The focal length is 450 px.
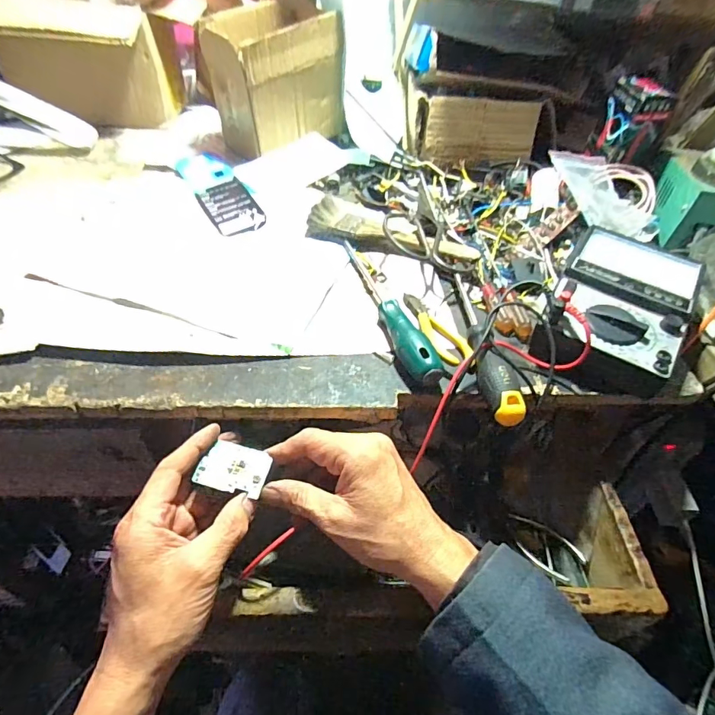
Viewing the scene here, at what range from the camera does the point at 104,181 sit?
1.852 ft

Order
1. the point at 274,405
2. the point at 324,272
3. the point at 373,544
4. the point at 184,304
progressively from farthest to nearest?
1. the point at 324,272
2. the point at 184,304
3. the point at 274,405
4. the point at 373,544

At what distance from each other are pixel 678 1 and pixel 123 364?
2.340ft

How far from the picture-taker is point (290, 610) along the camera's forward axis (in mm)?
329

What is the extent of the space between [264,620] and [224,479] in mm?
300

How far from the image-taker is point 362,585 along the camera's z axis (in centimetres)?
52.6

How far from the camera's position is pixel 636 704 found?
261 millimetres

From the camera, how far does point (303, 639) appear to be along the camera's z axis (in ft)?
1.692

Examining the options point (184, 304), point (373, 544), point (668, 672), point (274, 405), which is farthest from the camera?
point (668, 672)

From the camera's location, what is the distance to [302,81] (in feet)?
1.831

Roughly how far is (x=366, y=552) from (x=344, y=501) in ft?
0.117

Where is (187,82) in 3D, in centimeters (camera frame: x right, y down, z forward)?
(-28.3, -45.8, 75.4)

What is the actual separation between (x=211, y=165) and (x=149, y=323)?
0.902 ft

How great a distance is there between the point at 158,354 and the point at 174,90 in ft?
1.671

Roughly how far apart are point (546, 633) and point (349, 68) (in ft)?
2.639

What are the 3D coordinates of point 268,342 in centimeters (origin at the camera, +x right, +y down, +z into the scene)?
(-7.7, -1.3, 39.4)

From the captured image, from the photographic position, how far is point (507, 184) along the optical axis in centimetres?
53.9

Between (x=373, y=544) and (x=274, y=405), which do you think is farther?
(x=274, y=405)

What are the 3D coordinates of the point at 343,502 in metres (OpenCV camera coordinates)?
(-0.010, 0.100, 0.311)

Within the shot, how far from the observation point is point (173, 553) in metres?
0.287

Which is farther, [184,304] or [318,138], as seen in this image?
[318,138]

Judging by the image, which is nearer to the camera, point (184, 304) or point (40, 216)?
point (184, 304)

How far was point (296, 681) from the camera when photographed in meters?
0.491
